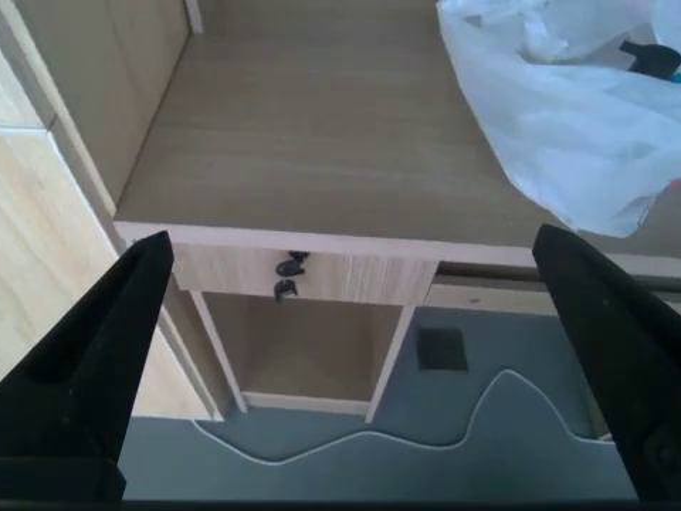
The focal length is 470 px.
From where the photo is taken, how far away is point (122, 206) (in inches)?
16.56

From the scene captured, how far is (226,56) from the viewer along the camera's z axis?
22.19 inches

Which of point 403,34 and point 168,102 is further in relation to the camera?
point 403,34

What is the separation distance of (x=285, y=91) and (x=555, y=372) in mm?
879

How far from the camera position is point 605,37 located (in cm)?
52.0

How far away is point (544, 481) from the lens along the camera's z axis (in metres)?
0.94

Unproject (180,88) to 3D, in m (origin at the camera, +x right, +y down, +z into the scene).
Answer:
(-0.178, -0.188, 0.524)

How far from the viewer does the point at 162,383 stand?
71.6 cm

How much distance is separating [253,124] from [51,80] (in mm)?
213

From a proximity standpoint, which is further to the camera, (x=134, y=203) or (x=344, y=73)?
(x=344, y=73)

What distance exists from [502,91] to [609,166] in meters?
0.11

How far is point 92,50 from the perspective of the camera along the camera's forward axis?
363mm

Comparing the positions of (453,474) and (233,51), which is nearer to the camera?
(233,51)

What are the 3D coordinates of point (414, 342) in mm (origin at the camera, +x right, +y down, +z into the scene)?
(175, 201, 1094)

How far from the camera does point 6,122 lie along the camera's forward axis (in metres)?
0.32

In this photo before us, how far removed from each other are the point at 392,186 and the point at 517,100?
0.13 metres

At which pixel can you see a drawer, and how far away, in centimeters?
[308,277], 48.9 centimeters

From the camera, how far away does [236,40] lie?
23.03 inches
